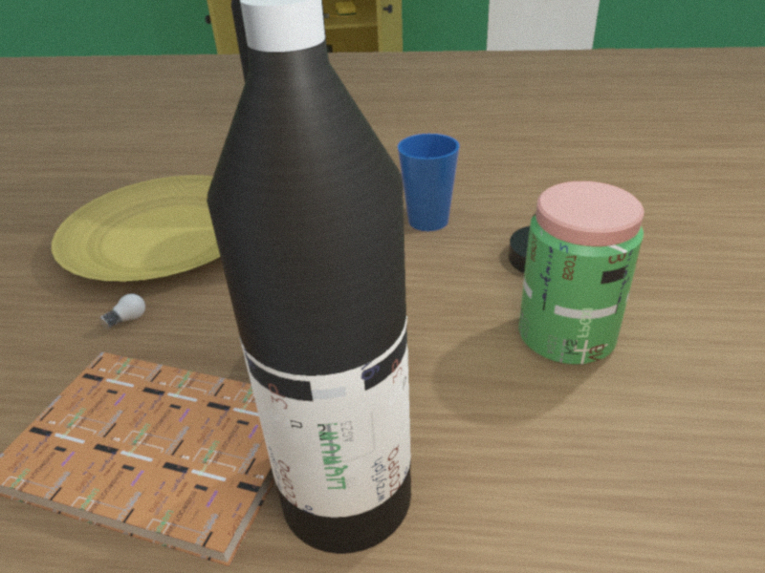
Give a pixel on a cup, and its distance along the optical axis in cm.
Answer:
[428,179], 63.3 cm

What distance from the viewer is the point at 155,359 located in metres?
0.531

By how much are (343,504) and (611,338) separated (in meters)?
0.263

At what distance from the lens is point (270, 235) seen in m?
0.242

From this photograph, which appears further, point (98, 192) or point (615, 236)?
point (98, 192)

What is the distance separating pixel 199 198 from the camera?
2.456 feet

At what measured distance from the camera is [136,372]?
1.624 ft

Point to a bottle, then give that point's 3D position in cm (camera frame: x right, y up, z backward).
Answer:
[316, 284], at (-2.7, 0.1, -25.6)

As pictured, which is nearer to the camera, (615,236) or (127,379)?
(615,236)

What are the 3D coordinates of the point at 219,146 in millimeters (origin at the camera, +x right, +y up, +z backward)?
(-239, 205, -895)

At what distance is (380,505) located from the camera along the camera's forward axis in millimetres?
362

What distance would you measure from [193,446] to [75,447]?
0.086 meters

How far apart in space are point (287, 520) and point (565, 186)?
317 mm

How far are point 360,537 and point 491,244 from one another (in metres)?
0.367

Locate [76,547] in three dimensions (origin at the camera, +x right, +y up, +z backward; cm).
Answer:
(-19.6, -16.7, -39.1)

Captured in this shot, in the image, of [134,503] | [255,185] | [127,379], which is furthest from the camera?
[127,379]

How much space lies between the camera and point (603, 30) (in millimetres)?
2707

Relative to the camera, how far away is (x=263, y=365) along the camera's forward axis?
11.61 inches

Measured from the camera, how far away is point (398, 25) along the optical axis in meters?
2.178
